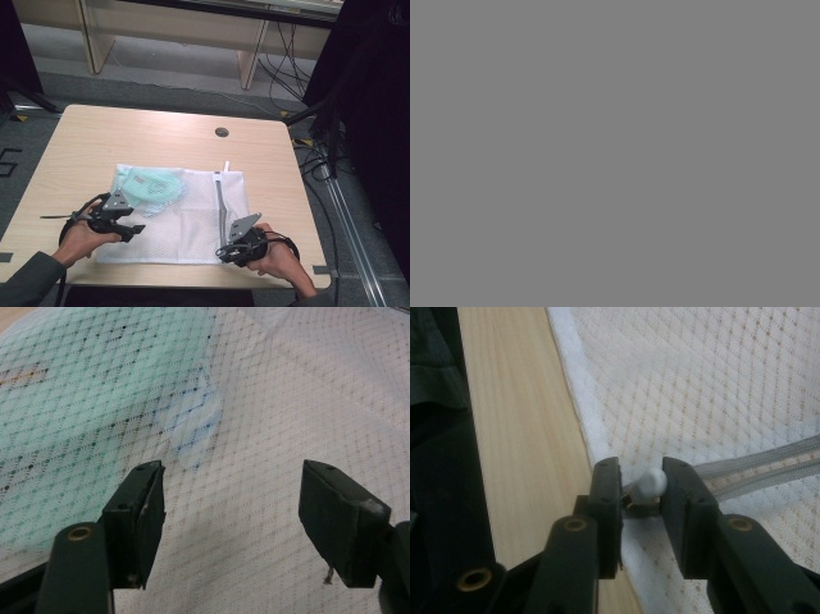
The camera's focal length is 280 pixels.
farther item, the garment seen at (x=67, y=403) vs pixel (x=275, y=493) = garment seen at (x=67, y=403)
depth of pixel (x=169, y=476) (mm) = 159
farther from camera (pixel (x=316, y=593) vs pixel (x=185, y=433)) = pixel (x=185, y=433)
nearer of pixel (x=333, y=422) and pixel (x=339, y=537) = pixel (x=339, y=537)
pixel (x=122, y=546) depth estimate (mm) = 71
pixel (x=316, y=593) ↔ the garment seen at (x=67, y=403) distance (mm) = 174
